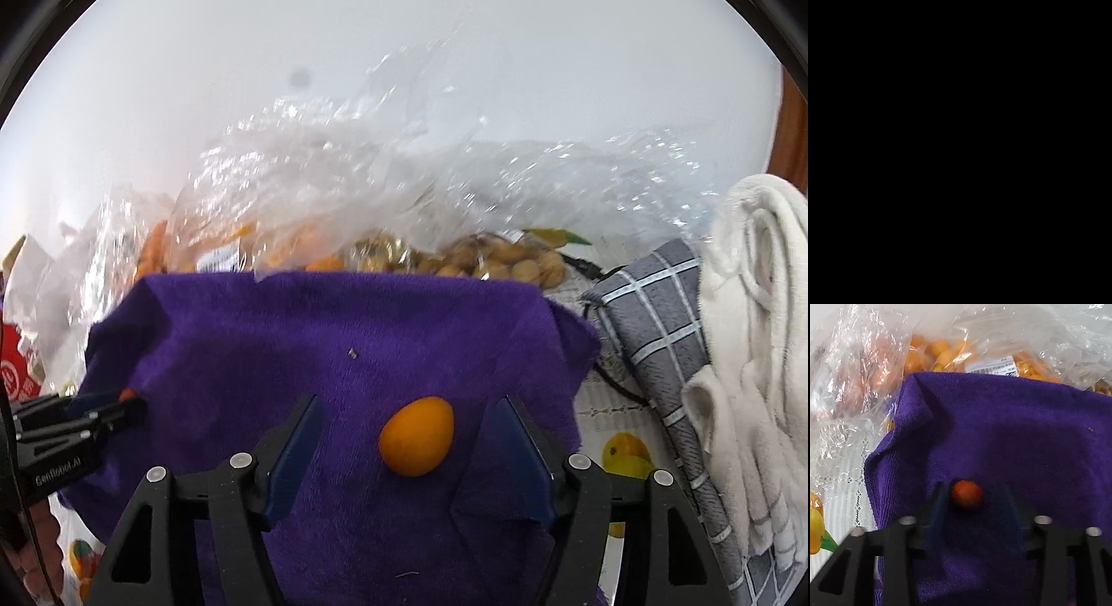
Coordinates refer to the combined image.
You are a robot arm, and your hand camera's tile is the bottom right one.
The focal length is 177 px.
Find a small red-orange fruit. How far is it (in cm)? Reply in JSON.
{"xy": [967, 495], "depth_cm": 11.8}
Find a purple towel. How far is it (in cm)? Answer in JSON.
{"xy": [1021, 429], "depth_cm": 17.7}
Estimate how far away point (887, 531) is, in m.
0.073
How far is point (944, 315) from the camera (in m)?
0.172
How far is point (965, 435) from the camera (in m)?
0.166
